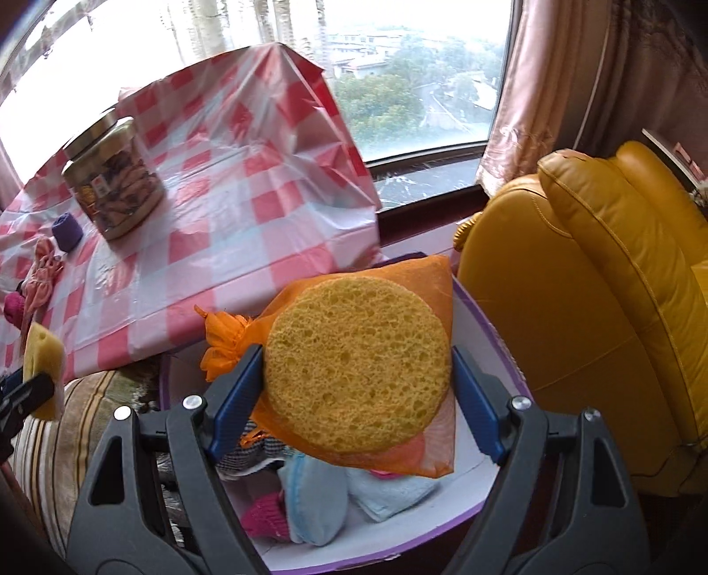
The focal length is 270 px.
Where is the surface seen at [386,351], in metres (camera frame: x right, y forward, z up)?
(0.011, 0.102, -0.029)

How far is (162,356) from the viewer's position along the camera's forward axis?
0.212 metres

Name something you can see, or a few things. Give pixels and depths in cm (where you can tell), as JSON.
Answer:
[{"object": "round yellow sponge", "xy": [354, 367], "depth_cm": 10.0}, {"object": "yellow leather armchair", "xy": [598, 288]}, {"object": "orange mesh bag", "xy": [230, 341]}]

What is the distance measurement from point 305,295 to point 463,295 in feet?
0.589

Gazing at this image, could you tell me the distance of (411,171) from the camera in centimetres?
117.0

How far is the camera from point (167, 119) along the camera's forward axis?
0.445m

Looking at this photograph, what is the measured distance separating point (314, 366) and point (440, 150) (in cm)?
134.6

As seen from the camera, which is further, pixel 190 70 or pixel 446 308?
pixel 190 70

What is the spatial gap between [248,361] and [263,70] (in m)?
0.398

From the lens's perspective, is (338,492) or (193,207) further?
(193,207)

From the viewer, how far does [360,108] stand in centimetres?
94.8

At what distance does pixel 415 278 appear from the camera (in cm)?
13.0

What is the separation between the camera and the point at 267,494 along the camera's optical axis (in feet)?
0.684

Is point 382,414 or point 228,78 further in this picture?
point 228,78

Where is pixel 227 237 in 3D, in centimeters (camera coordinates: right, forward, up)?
(-13.7, 25.9, 3.9)

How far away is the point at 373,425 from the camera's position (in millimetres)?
89

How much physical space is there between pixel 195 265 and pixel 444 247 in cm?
93.6

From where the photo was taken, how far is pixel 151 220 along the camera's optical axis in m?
0.293
